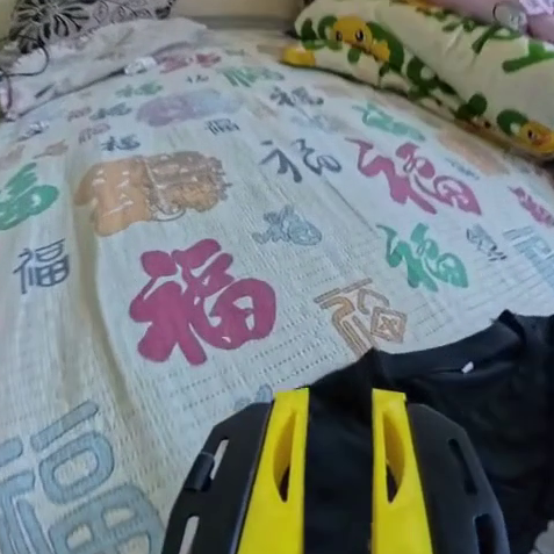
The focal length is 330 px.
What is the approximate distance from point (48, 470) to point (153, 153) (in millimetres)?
372

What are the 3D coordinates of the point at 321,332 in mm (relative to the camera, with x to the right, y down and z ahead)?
(35, 43, 254)

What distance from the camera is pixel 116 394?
20.5 cm

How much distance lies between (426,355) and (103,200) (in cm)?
36.0

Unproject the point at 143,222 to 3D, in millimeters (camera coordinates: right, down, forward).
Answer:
(-130, -59, 318)

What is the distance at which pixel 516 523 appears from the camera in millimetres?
152

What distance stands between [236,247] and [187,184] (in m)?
0.119

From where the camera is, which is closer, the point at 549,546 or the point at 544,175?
the point at 549,546

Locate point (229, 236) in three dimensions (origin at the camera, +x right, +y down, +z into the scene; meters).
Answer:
(-0.045, -0.039, 0.318)

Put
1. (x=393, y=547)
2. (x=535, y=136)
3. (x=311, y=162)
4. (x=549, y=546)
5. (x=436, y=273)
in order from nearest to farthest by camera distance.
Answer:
(x=393, y=547) → (x=549, y=546) → (x=436, y=273) → (x=311, y=162) → (x=535, y=136)

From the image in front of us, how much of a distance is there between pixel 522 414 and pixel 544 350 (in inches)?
3.57

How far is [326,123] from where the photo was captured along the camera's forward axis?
52.9 cm

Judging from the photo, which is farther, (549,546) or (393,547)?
(549,546)

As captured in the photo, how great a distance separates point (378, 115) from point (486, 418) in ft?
1.942

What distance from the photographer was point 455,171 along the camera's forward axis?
0.510 metres

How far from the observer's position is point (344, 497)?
0.550 ft

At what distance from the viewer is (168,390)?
210mm

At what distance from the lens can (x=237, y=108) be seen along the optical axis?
0.535 metres

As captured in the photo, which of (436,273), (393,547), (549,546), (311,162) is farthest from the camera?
(311,162)

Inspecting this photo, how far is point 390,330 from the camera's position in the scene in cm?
26.1

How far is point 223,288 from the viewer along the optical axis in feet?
0.904

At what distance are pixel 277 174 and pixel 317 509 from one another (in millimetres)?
353

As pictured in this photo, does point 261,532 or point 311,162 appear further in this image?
point 311,162
